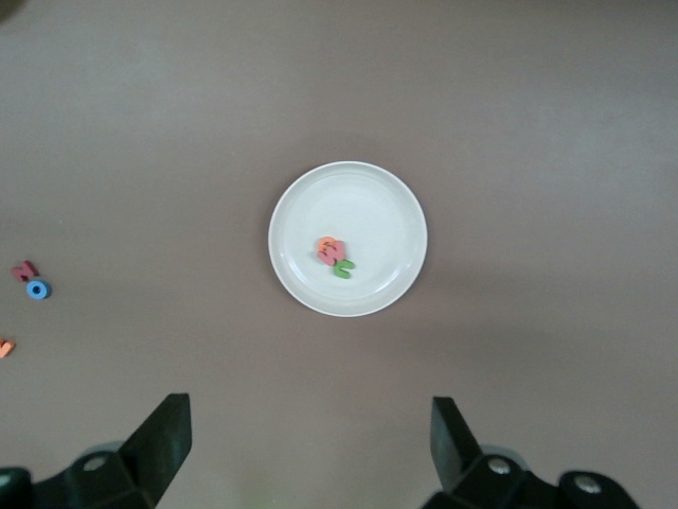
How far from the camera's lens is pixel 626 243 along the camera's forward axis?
1.798 ft

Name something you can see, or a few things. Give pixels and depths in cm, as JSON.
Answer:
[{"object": "beige plate", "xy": [372, 203], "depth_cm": 52.3}]

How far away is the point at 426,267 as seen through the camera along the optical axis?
0.548 meters

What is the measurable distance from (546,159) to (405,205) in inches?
7.54

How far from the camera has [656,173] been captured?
529 mm

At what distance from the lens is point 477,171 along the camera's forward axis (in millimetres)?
522

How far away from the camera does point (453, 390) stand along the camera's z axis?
588mm

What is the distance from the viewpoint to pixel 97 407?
22.91 inches

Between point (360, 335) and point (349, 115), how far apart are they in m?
0.291

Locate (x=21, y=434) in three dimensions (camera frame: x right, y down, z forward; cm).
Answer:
(-46.2, 25.7, 58.8)

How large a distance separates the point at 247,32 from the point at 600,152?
18.24 inches

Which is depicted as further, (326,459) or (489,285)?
(326,459)

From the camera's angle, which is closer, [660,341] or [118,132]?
[118,132]

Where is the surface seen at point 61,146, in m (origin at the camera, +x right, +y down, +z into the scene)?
(-0.345, -0.135, 0.500)

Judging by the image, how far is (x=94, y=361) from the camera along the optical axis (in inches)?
22.27

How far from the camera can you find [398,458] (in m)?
0.611

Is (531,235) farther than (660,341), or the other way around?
(660,341)

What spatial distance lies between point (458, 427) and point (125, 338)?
55.2 centimetres
